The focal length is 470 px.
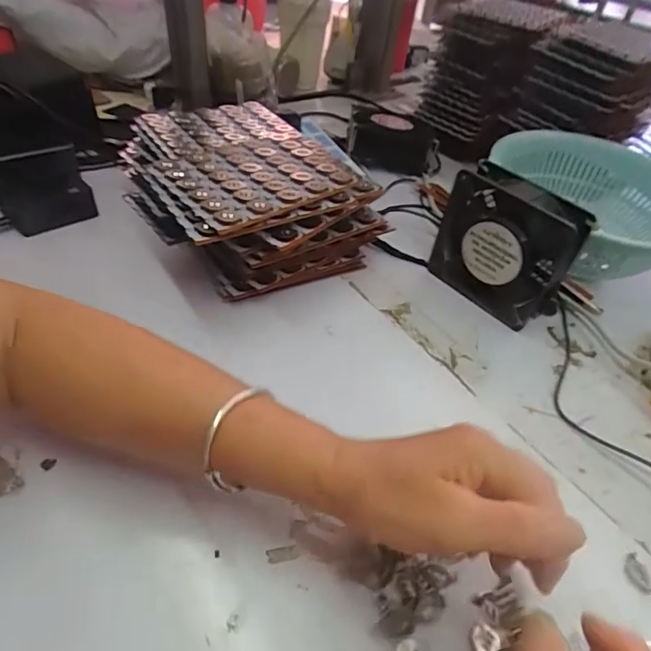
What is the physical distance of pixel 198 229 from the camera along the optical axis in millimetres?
351

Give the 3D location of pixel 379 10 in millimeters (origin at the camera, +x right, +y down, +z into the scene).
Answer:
(90, -529, 787)

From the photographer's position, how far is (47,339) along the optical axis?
0.819 feet

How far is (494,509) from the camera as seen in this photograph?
0.679 feet

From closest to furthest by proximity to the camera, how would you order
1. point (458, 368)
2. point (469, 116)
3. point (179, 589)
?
1. point (179, 589)
2. point (458, 368)
3. point (469, 116)

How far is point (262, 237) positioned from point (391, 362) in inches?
6.18

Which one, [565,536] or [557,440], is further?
[557,440]

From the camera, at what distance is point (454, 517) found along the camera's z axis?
20.4 cm

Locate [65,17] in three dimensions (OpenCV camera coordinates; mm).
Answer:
(-343, -407, 618)

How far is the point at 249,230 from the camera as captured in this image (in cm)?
36.2

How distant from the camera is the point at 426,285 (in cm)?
49.0

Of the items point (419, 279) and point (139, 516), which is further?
point (419, 279)

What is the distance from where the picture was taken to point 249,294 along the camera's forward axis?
0.429 m

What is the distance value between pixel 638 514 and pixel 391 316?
24.4 centimetres

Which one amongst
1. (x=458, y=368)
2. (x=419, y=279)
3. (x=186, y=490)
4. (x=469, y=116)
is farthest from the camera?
(x=469, y=116)

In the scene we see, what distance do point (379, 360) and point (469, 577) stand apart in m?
0.189

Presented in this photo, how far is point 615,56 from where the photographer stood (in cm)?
49.4

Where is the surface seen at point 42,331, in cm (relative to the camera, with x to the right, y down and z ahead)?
(-15.1, 0.3, 25.0)

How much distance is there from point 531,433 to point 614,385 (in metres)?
0.109

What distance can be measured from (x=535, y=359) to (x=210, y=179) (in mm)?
328

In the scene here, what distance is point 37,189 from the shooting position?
0.479 meters

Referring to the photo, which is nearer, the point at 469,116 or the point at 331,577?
the point at 331,577

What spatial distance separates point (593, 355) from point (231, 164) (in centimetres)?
37.7
